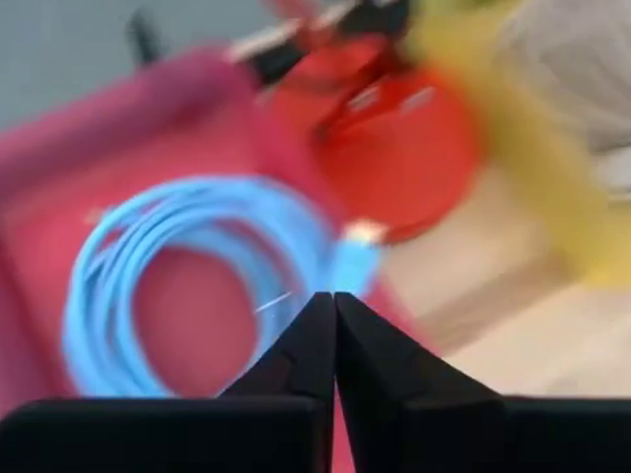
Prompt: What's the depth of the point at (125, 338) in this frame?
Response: About 8.5 inches.

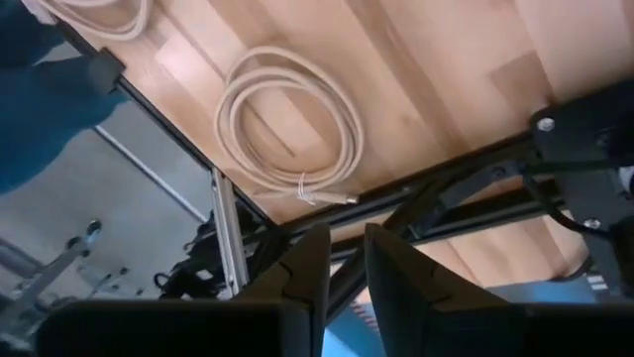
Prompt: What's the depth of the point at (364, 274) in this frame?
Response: About 10.4 inches.

